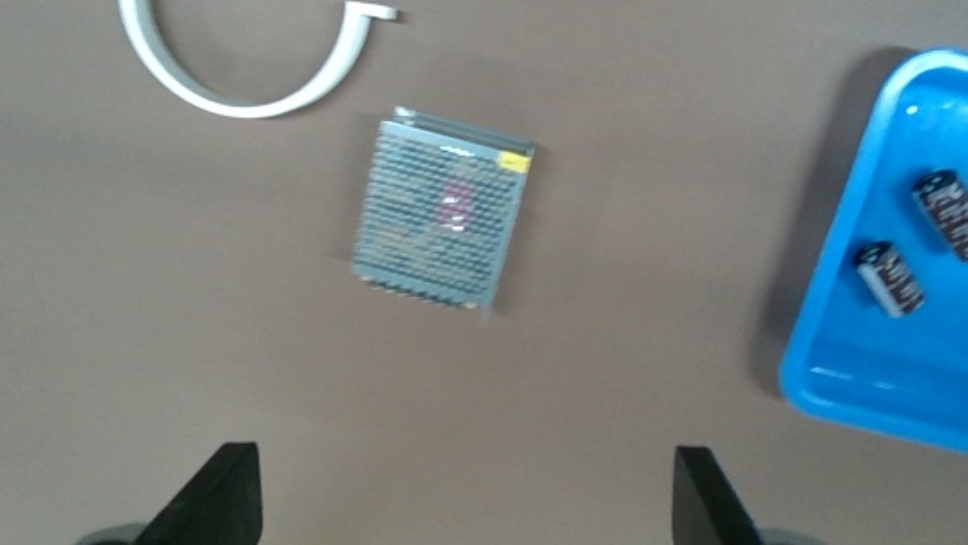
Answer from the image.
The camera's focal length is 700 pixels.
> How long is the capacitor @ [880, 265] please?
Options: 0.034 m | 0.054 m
0.054 m
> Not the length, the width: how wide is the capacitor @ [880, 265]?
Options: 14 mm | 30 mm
30 mm
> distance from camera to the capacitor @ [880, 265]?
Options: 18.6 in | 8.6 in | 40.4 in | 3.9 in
18.6 in
